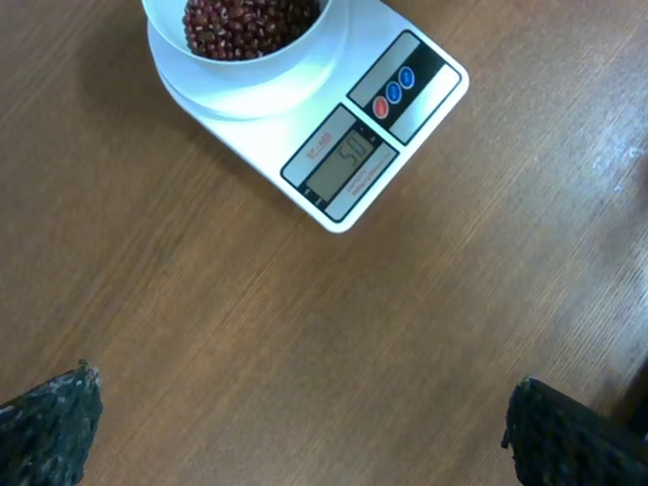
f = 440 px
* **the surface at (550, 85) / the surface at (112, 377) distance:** 15.3 inches
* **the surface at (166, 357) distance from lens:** 12.3 inches
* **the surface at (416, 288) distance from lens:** 12.3 inches
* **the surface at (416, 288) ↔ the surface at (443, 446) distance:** 4.2 inches
